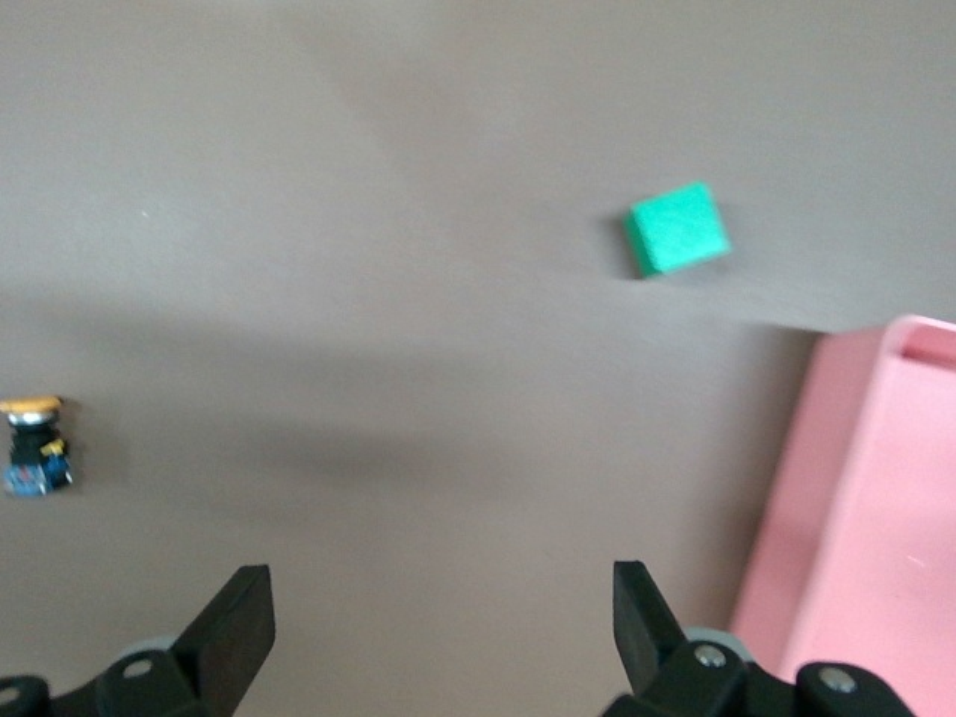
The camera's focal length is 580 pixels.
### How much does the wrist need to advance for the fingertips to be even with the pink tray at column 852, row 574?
25.1 centimetres along the approach axis.

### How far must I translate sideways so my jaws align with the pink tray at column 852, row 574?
About 29.2 centimetres right.

